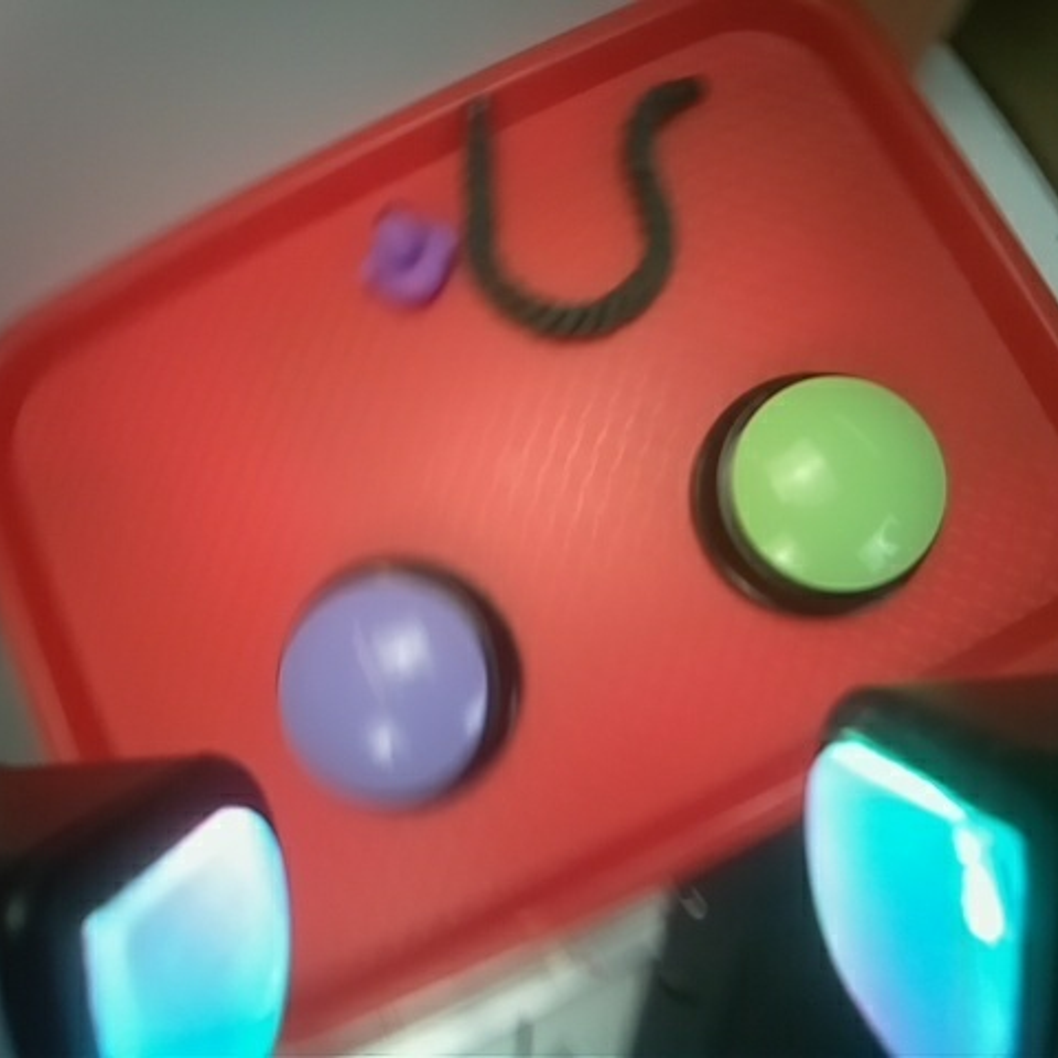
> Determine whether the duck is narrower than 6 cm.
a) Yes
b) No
a)
